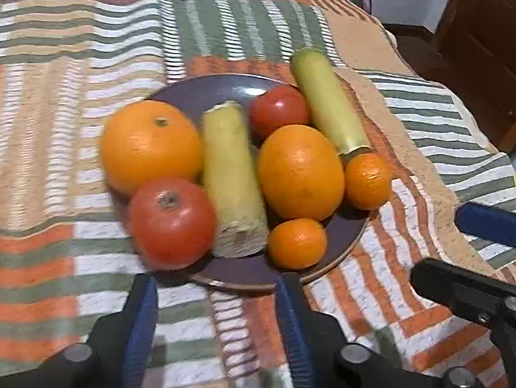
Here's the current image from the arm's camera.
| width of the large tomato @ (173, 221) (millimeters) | 43 |
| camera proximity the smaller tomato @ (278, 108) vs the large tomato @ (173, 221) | large tomato |
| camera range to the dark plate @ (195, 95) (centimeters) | 29.8 |
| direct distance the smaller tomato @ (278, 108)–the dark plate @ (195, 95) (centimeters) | 7.6 |
